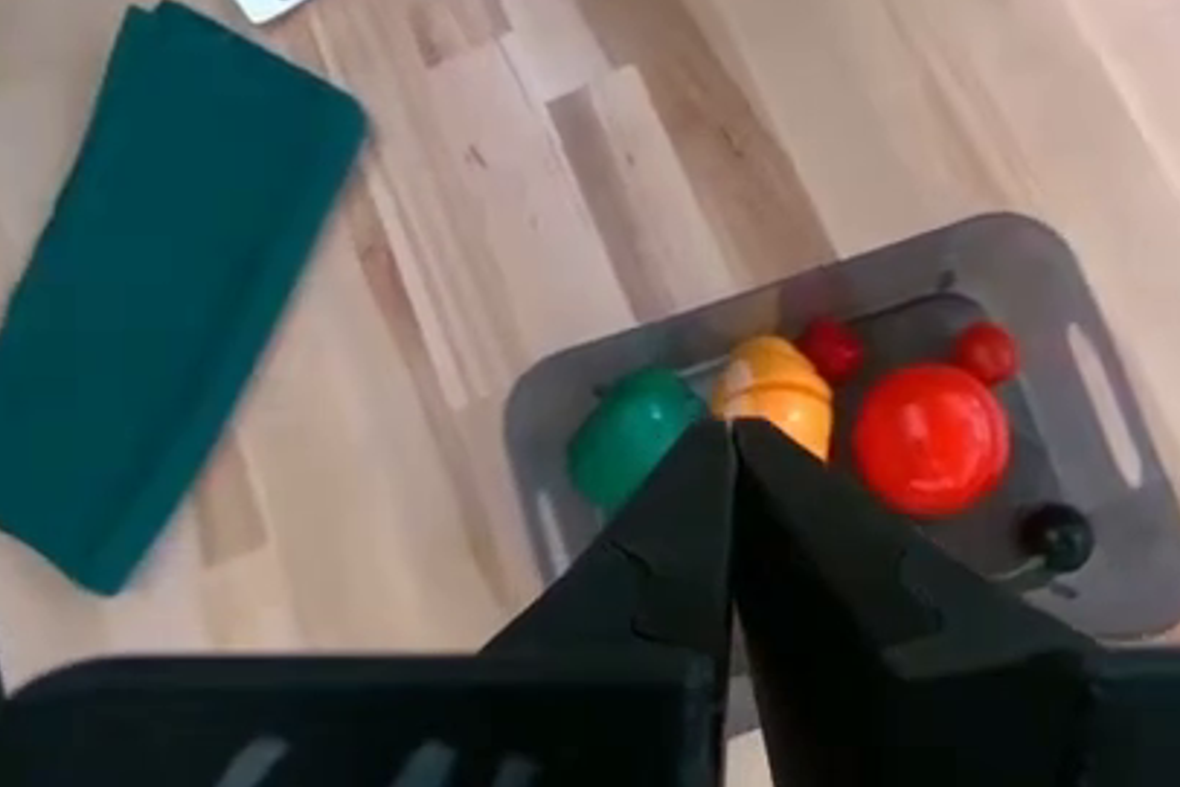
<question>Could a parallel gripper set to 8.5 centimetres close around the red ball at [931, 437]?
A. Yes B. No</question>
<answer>A</answer>
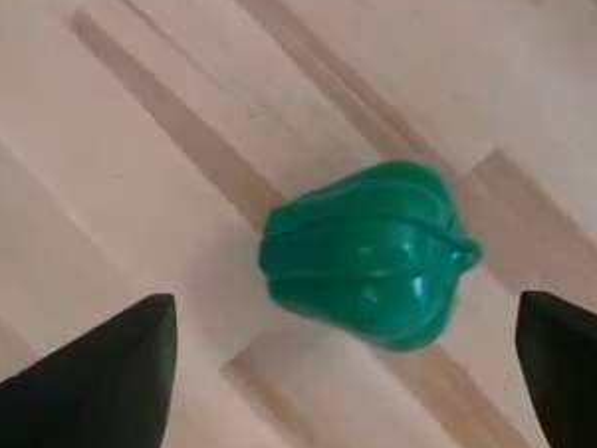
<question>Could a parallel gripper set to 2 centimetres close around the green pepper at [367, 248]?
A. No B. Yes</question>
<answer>A</answer>
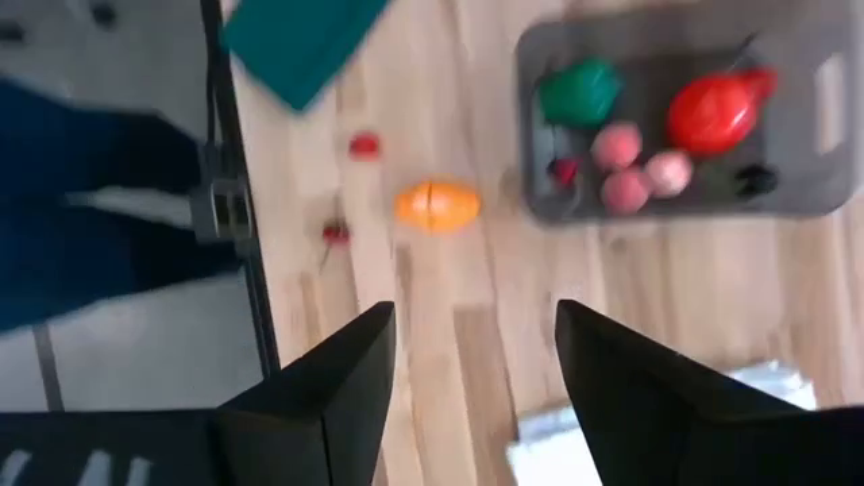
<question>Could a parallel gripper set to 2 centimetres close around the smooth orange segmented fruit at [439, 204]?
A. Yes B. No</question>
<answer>B</answer>
